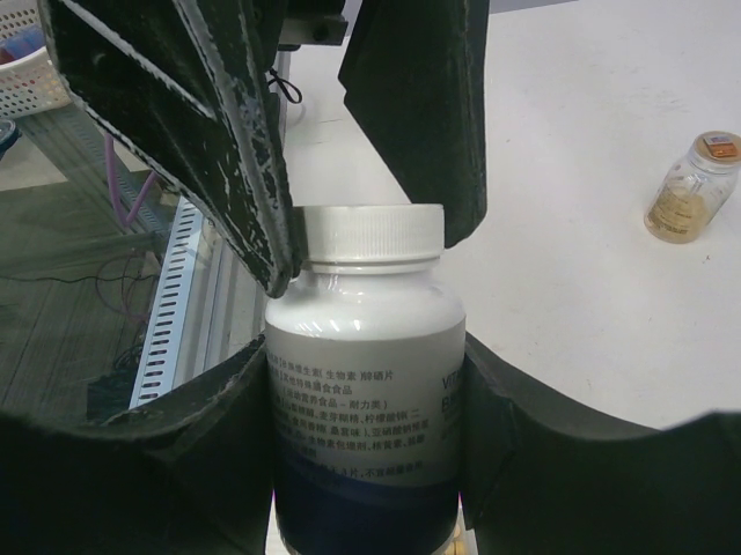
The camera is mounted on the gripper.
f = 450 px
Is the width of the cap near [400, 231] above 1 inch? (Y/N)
N.

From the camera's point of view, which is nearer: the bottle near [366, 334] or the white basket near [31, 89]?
The bottle.

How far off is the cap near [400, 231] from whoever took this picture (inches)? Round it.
4 inches.

